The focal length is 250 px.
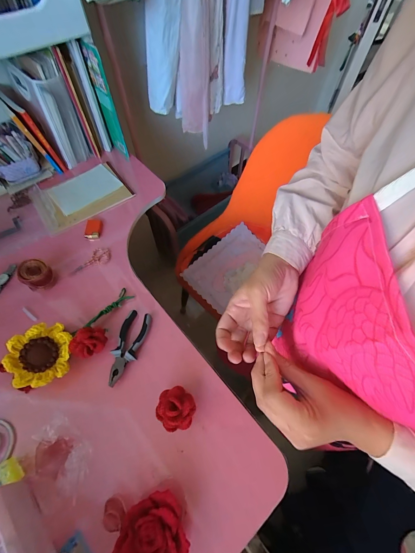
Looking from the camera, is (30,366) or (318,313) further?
(30,366)

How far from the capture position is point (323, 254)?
24.7 cm

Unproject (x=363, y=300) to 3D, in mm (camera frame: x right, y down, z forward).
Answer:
(119, 18, 188)

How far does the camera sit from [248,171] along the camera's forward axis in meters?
0.881

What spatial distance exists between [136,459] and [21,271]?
46.8 centimetres

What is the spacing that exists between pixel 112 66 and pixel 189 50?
0.441 meters

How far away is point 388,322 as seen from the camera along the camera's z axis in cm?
16.7

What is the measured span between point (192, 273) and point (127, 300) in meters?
0.407

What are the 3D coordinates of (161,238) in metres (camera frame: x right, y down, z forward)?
(-0.230, -0.192, 1.235)

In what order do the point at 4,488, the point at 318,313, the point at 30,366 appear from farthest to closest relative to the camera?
1. the point at 30,366
2. the point at 4,488
3. the point at 318,313

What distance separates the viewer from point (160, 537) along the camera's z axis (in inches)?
13.88

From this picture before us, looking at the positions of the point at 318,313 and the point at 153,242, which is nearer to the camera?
the point at 318,313

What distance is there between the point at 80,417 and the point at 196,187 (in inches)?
57.35

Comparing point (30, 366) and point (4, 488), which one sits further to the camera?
point (30, 366)

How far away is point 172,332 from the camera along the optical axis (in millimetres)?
552

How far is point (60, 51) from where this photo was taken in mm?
631

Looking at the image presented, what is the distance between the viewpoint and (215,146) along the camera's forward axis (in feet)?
4.995

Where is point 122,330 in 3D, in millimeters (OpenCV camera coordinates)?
(-184, 115, 531)

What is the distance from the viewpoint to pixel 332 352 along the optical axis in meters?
0.228

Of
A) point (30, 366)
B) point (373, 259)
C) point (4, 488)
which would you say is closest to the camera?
point (373, 259)

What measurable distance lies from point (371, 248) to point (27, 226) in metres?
0.823

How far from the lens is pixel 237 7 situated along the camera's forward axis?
2.375 feet

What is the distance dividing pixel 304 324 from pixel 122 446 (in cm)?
39.1
